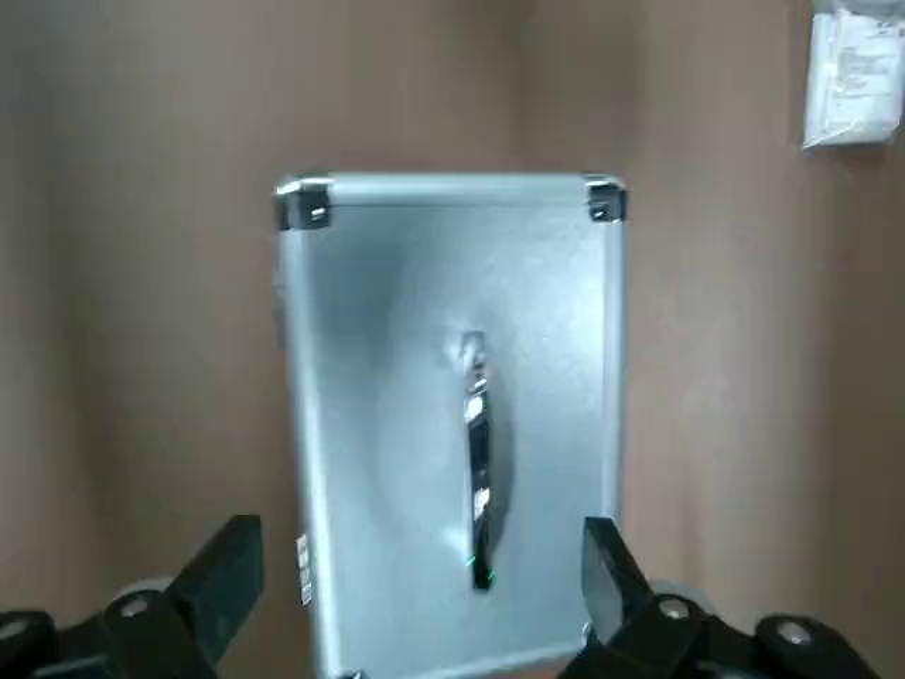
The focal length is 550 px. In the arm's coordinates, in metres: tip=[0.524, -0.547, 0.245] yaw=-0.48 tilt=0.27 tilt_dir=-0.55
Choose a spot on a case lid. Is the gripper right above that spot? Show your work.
Case lid: pixel (396, 425)
Spot straight below the gripper: (386, 434)
Gap right in the picture ≈ 0.006 m
Gap up in the picture ≈ 0.004 m
Picture right, in the arm's axes = (cos(yaw), sin(yaw)) = (cos(-0.48), sin(-0.48)) = (0.887, -0.462)
Picture up, in the arm's axes = (-sin(yaw), cos(yaw)) = (0.462, 0.887)
Move = gap right × picture right + gap up × picture up = 0.006 × (0.887, -0.462) + 0.004 × (0.462, 0.887) = (0.007, 0.001) m
New position = tip + move = (0.524, -0.547) + (0.007, 0.001) = (0.531, -0.546) m
Length of the move = √(0.007² + 0.001²) = 0.007 m
Lined up (within 0.02 m)? 0.007 < 0.02, so yes
